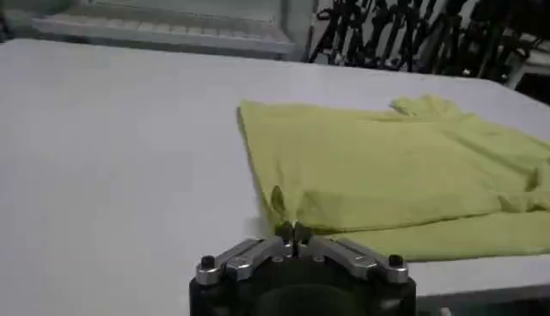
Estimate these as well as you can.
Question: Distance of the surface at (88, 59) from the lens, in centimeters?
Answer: Approx. 53.0 centimeters

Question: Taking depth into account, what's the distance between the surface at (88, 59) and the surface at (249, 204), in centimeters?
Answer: Approx. 47.7 centimeters

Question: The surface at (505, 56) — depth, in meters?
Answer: Approx. 1.321 meters

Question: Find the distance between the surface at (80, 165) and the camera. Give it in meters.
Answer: Approx. 0.287 meters

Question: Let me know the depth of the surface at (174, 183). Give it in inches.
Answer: Approx. 11.2 inches

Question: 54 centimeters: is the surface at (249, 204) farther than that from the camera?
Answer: No

